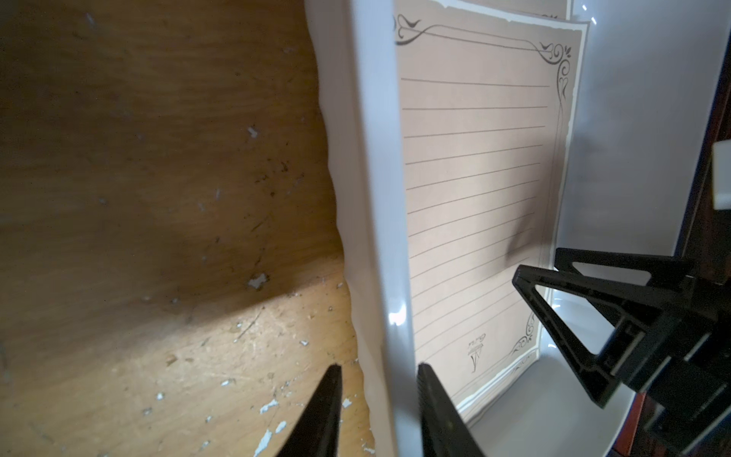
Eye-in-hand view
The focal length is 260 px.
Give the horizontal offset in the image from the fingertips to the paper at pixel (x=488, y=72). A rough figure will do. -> I'd say 6 centimetres right.
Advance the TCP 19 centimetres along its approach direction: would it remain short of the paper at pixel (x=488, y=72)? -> no
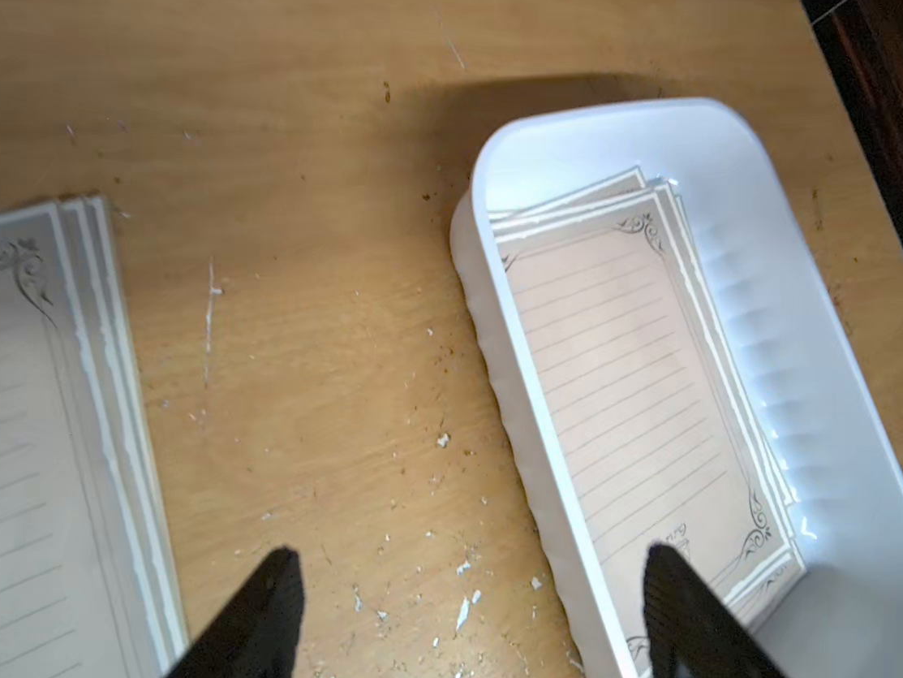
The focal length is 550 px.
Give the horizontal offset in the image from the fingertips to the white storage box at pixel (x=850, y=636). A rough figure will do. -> I'd say 24 centimetres right.
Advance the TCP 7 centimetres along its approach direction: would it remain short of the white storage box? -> yes
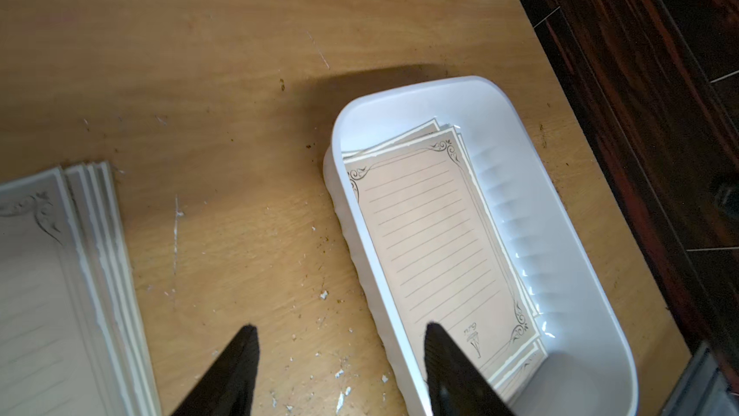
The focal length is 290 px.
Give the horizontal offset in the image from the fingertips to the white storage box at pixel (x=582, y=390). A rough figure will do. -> I'd say 25 centimetres right.
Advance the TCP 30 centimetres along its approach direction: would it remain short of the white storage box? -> no
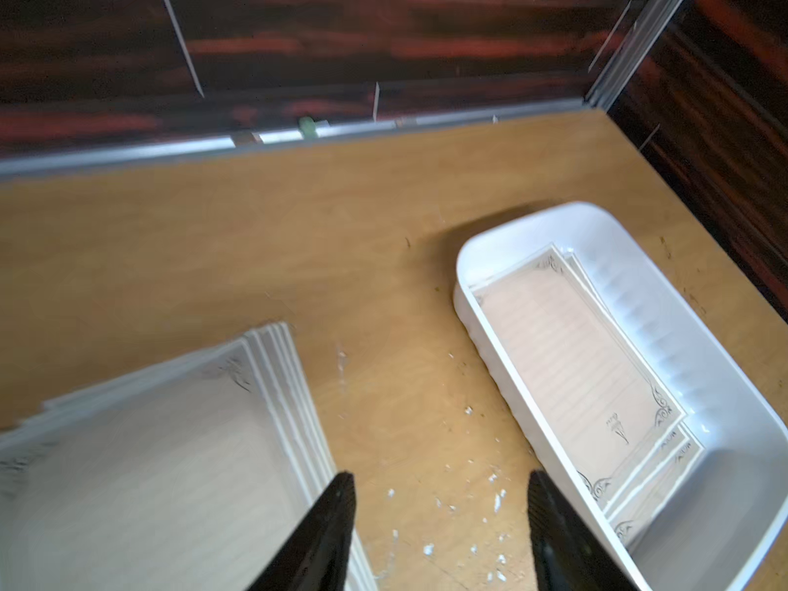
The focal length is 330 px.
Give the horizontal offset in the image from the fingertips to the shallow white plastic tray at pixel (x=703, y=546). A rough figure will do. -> I'd say 24 centimetres right.
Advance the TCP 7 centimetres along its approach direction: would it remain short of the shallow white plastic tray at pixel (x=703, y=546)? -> yes
